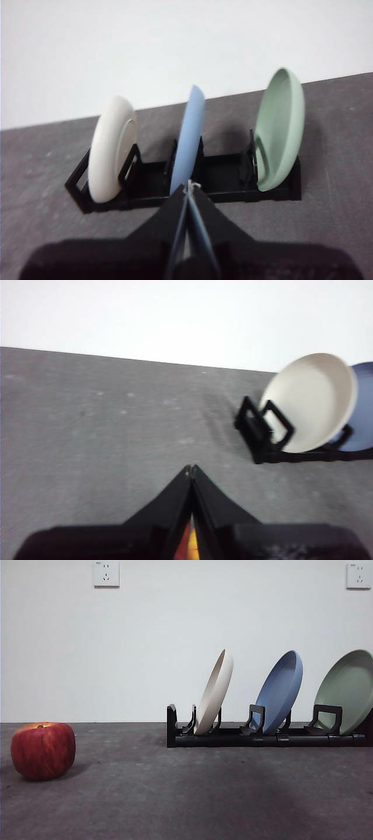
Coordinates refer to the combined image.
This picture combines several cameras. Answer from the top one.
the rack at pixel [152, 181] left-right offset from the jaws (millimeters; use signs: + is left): 78
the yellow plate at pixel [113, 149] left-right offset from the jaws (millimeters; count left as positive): 121
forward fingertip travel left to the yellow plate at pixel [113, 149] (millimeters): 265
